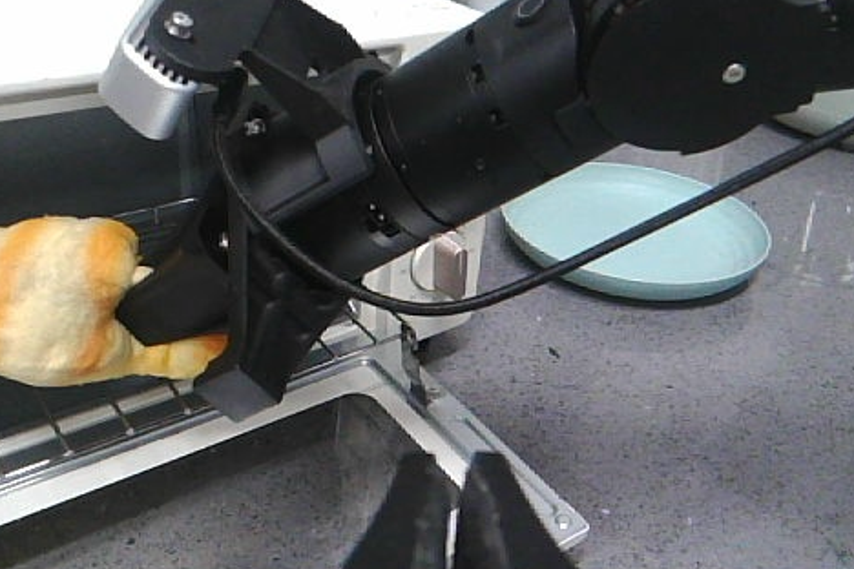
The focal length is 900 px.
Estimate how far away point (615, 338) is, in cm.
56.5
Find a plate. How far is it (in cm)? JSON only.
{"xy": [705, 254], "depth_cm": 65.6}
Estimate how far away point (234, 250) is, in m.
0.28
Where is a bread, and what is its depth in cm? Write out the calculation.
Pixel: (15, 300)
Opposite edges: (49, 217), (49, 385)
Apparent size = 385 − 217 = 168 px
Actual size ≈ 6.4 cm
Depth = focal length × actual size ÷ apparent size = 900 × 6.4 ÷ 168 = 34.3 cm
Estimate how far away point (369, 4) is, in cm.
42.3
